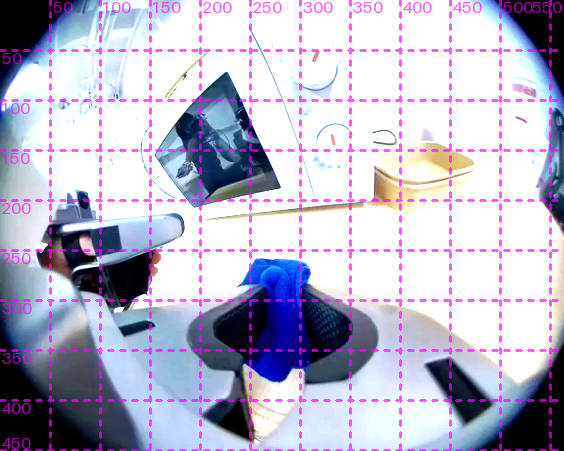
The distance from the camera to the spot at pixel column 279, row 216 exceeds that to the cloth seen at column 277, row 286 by 13.7 centimetres.
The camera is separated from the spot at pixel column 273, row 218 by 23.9 centimetres.
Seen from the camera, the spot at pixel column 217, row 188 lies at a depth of 24.0 centimetres.
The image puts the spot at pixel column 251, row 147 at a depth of 16.2 centimetres.
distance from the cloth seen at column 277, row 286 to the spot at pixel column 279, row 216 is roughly 15.0 centimetres
